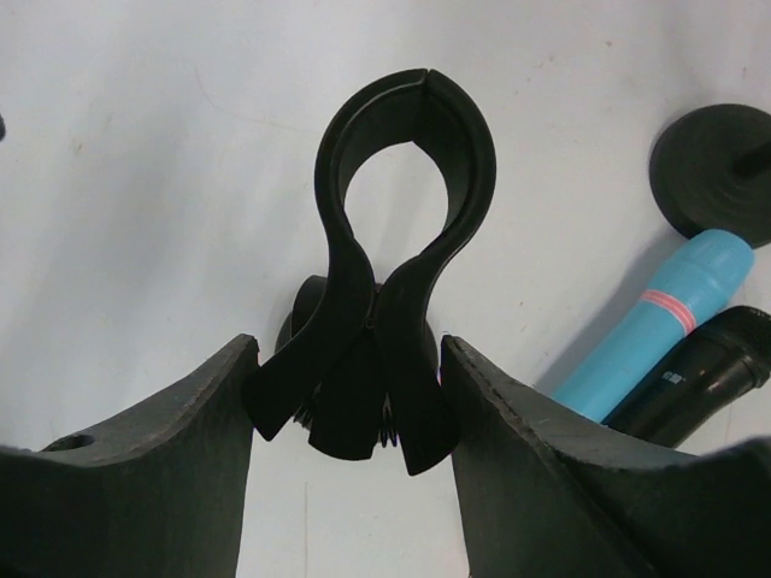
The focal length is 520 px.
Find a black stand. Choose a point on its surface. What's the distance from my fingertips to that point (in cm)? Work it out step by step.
Where the fingertips would meet: at (351, 350), depth ≈ 14.9 cm
Black stand: at (730, 165), depth ≈ 36.2 cm
Forward = object depth - fingertip depth = 36.2 - 14.9 = 21.3 cm
Right of the fingertips ≈ 26.7 cm
Down from the fingertips ≈ -10.6 cm
Straight-line distance = √(forward² + right² + down²) = √(21.3² + 26.7² + (-10.6)²) = 35.8 cm
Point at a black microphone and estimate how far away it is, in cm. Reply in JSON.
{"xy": [719, 364], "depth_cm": 31.7}
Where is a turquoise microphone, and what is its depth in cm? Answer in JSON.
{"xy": [695, 283], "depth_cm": 32.5}
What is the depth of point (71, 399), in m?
0.35
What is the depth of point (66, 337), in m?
0.36
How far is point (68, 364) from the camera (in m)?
0.35
